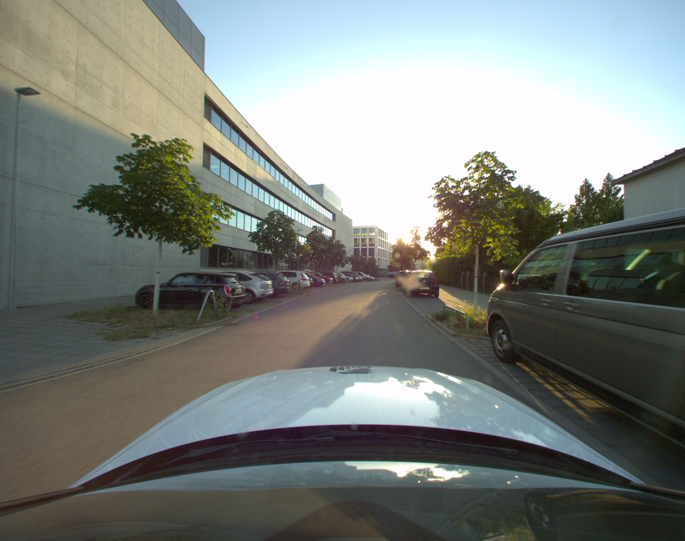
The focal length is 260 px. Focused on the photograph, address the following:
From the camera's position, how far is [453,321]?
22.1 ft

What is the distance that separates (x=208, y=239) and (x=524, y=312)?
28.5ft

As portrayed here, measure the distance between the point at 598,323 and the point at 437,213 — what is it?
5787 millimetres

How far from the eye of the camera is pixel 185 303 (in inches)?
358

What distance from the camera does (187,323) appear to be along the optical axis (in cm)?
685

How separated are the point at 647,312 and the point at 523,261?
6.27 ft

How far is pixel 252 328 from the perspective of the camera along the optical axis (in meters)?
6.72

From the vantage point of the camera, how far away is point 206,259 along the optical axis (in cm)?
1881

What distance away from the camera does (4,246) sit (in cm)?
827

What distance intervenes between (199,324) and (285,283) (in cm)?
754

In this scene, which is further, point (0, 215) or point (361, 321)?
point (0, 215)

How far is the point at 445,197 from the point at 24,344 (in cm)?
950

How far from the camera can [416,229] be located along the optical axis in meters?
19.6

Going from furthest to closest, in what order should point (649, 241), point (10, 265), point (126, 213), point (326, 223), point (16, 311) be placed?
1. point (326, 223)
2. point (10, 265)
3. point (16, 311)
4. point (126, 213)
5. point (649, 241)

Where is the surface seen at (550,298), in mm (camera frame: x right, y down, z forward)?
(2410, 349, 3033)

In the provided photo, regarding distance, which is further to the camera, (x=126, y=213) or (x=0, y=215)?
(x=0, y=215)

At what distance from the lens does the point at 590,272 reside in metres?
2.61

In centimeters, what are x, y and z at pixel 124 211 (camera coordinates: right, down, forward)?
(-597, -153, 688)

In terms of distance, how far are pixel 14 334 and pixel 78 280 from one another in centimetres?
624

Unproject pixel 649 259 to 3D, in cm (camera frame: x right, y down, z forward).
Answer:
(241, -8, 204)

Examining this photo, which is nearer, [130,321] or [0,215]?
[130,321]

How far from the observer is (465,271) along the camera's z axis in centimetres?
1929

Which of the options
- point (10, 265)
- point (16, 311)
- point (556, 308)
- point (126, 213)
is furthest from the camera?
point (10, 265)
